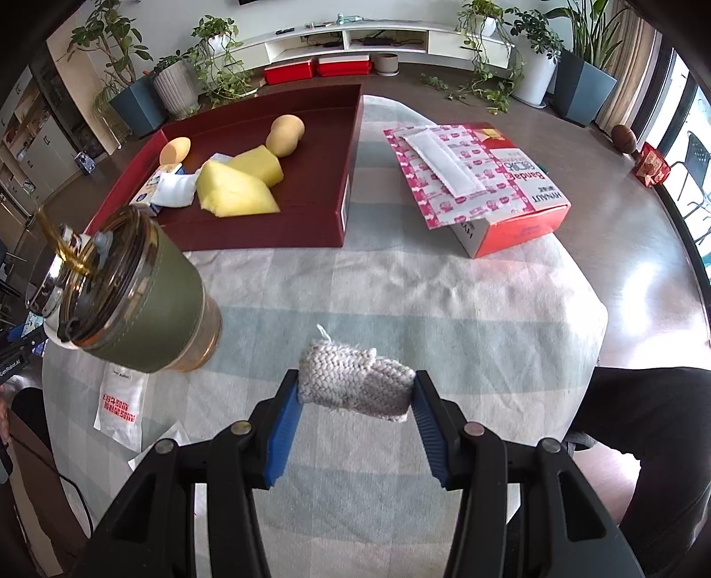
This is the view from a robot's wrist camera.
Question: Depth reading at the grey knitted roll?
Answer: Estimated at 11.0 centimeters.

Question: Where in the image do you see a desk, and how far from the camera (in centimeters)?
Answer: (444, 289), 19.2 centimeters

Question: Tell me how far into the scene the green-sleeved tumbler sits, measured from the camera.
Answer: That's 10.7 centimeters.

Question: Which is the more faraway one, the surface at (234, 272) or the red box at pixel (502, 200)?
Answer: Looks like the surface at (234, 272).

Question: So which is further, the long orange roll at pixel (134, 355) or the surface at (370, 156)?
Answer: I can't find the long orange roll in this picture.

